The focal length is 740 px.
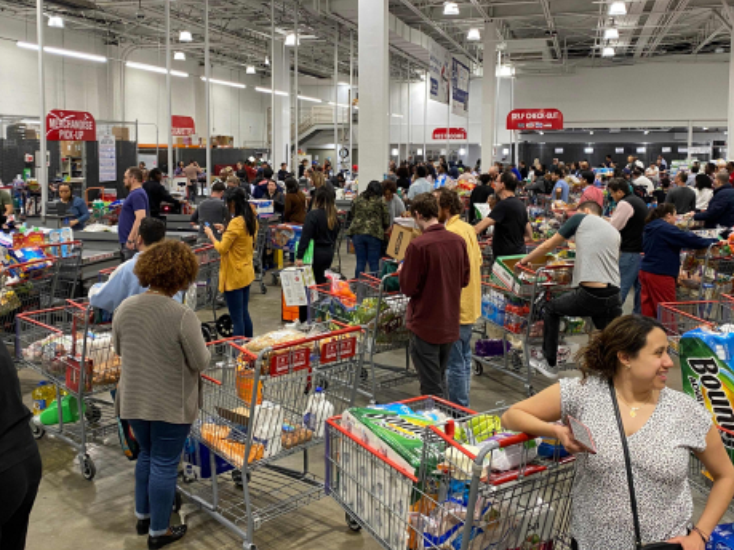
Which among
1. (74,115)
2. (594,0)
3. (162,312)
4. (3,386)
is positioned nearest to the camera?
(3,386)

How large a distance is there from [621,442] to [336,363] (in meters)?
2.28

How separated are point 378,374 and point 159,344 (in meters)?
3.51

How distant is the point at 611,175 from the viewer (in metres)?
20.6

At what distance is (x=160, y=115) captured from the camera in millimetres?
31187

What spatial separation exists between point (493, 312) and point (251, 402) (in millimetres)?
3266

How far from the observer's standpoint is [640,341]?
2.27 metres

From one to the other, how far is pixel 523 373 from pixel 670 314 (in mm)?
1535

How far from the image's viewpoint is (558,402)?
237 centimetres

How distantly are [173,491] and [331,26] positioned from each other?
72.1 feet

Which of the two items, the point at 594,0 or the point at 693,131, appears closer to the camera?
the point at 594,0

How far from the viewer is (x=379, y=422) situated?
3022 mm

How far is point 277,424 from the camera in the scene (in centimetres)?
402

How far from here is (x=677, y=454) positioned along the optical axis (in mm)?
2224

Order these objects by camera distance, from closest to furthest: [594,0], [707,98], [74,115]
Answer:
[74,115] → [594,0] → [707,98]

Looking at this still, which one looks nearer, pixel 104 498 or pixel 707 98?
pixel 104 498

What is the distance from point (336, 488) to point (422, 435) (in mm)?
676

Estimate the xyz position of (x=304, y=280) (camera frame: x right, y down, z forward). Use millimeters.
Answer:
(-501, 45, 5880)

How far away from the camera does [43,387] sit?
5.29 m

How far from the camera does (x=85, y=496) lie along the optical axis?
454cm

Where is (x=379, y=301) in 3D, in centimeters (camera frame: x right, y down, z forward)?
(10, 20, 565)

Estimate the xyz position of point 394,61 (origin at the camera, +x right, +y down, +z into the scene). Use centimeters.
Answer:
(107, -852, 2940)

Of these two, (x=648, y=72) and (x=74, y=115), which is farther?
(x=648, y=72)
